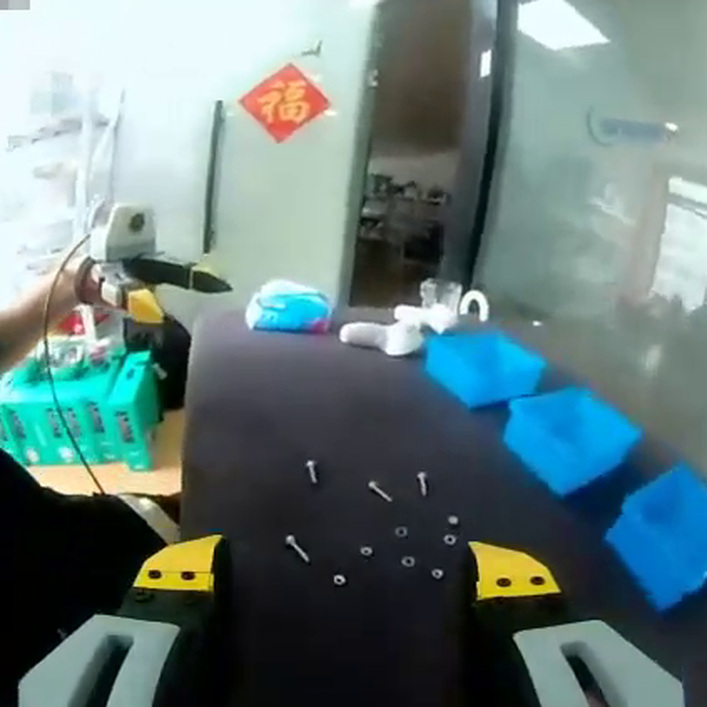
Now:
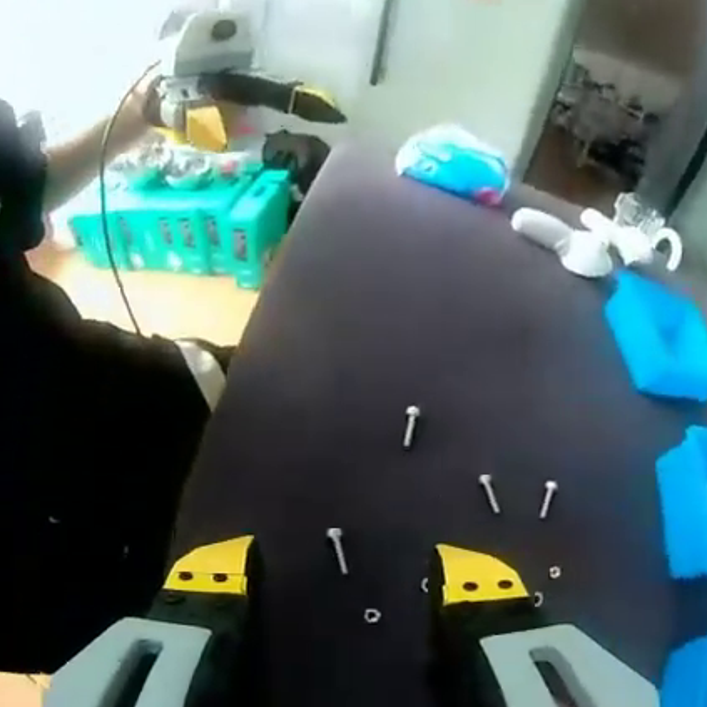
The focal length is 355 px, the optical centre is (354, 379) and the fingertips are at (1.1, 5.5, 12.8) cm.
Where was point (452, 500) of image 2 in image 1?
[358, 502]
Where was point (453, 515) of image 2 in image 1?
[362, 510]
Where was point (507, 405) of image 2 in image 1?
[371, 444]
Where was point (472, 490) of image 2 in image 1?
[367, 494]
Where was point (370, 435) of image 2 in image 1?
[287, 483]
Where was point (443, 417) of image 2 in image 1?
[331, 462]
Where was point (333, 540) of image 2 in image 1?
[290, 542]
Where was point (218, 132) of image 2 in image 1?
[155, 309]
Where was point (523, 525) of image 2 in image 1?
[413, 502]
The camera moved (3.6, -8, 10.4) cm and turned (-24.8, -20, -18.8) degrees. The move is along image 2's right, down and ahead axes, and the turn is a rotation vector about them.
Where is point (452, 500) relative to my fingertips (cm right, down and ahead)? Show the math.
Same point in image 1: (358, 502)
Lens distortion: small
With the camera's turn undone = (358, 502) rotated by (24.8, 20, 18.8) degrees = (468, 363)
Disparity in y = 363 − 500 = -137 px
Pixels from centre = 363 − 379 = -16 px
Depth = (focal length × move down − pixels from centre × move ahead) / disparity = (355 × (-8) − (-16) × 10.4) / (-137) = (-2840 − (-166.4)) / (-137) = -2673.6 / (-137) = 19.5 cm
Right of the camera ≈ 5.8 cm
Down from the camera ≈ 7.1 cm
Offset = (right, down, depth) − fingertips = (5.8, 7.1, 19.5) − (1.1, 5.5, 12.8) = (4.7, 1.6, 6.7) cm
Would the fingertips close on that exact spot? no
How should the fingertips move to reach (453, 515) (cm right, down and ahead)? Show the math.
Same point in image 1: (362, 510)
Lens distortion: small
With the camera's turn undone = (362, 510) rotated by (24.8, 20, 18.8) degrees = (469, 371)
Disparity in y = 371 − 515 = -144 px
Pixels from centre = 371 − 379 = -8 px
Depth = (focal length × move down − pixels from centre × move ahead) / disparity = (355 × (-8) − (-8) × 10.4) / (-144) = (-2840 − (-83.2)) / (-144) = -2756.8 / (-144) = 19.1 cm
Right of the camera ≈ 5.8 cm
Down from the camera ≈ 8.0 cm
Offset = (right, down, depth) − fingertips = (5.8, 8.0, 19.1) − (1.1, 5.5, 12.8) = (4.7, 2.5, 6.3) cm
Would the fingertips close on that exact spot? no
